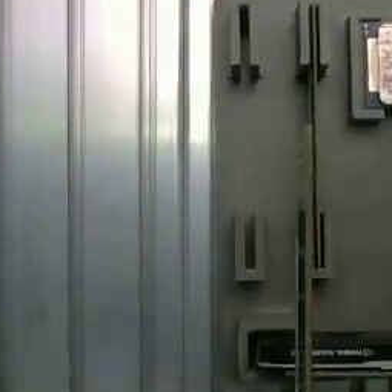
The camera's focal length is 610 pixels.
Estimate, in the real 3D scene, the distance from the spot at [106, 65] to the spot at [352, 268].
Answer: Looks like 17.7 centimetres.
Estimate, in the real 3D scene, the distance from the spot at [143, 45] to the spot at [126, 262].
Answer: Looks like 12.1 centimetres.
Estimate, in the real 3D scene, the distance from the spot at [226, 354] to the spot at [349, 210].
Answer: Looks like 10.6 centimetres.
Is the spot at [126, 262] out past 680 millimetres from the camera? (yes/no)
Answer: no
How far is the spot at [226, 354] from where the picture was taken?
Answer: 33.3 centimetres or so.
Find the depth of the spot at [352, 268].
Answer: That's 32.6 centimetres.
